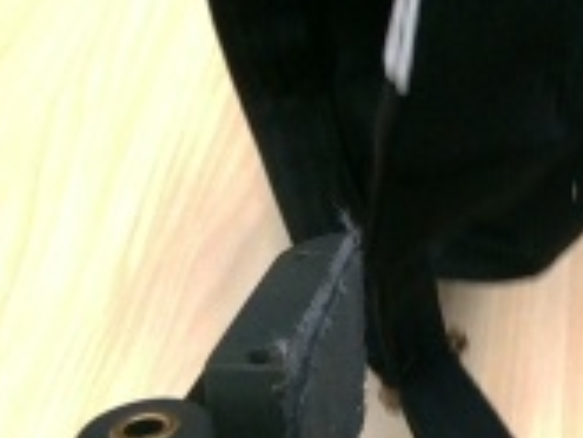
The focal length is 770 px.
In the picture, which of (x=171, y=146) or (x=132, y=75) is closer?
(x=171, y=146)

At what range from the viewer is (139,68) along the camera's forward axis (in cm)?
42.8

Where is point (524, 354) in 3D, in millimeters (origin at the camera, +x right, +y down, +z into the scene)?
(89, 52, 282)

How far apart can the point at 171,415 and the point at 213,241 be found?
0.279 m

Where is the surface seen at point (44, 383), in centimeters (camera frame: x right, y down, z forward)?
(-9.5, 6.6, 33.2)

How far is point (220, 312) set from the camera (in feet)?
1.080

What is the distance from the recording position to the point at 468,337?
11.53 inches

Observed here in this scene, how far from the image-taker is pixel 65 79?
0.436 m

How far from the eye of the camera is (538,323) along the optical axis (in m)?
0.288

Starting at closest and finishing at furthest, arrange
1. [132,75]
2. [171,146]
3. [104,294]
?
[104,294]
[171,146]
[132,75]

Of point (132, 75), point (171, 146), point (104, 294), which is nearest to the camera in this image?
point (104, 294)

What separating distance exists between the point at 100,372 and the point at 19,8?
9.71 inches

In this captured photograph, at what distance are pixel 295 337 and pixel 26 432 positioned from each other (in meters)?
0.271

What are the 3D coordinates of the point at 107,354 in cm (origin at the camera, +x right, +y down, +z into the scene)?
(-7.1, 5.5, 33.2)

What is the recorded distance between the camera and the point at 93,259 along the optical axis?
1.189ft

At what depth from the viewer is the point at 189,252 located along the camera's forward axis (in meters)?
0.351

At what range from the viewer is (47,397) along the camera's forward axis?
12.90 inches

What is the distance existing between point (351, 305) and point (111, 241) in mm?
282

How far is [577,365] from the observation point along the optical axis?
27.4 cm

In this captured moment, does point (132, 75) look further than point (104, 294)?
Yes

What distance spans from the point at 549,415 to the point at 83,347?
190 millimetres
